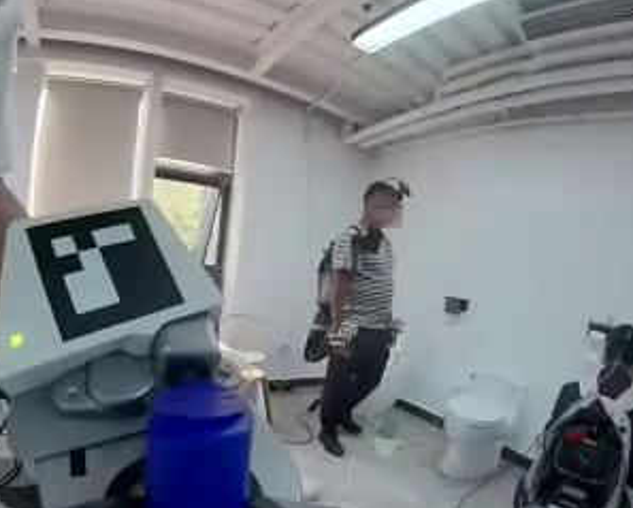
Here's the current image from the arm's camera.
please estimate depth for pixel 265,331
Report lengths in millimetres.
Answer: Somewhere near 2846mm.
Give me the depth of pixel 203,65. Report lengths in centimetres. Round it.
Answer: Maybe 240cm.
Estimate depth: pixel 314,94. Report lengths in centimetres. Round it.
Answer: Estimated at 301cm.
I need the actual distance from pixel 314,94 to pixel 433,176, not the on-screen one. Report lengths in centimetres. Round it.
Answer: About 127cm.
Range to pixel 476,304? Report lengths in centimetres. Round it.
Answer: 268cm or so.
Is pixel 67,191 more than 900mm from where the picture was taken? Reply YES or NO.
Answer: YES
